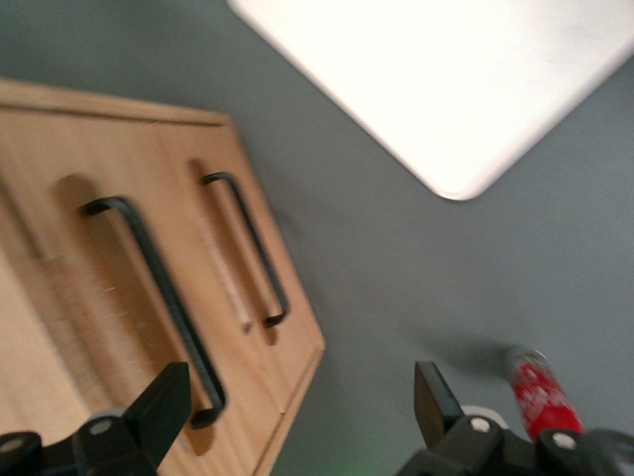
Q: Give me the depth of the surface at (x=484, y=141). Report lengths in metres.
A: 0.433m
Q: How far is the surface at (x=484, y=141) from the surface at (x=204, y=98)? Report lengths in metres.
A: 0.353m
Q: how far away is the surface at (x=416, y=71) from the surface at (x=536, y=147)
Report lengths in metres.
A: 0.159m
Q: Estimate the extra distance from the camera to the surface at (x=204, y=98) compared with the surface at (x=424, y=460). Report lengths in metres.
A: 0.420m
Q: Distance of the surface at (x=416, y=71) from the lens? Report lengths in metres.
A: 0.431m
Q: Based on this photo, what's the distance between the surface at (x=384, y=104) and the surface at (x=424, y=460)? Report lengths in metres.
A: 0.425m
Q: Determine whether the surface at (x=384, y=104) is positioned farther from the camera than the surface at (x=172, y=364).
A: yes
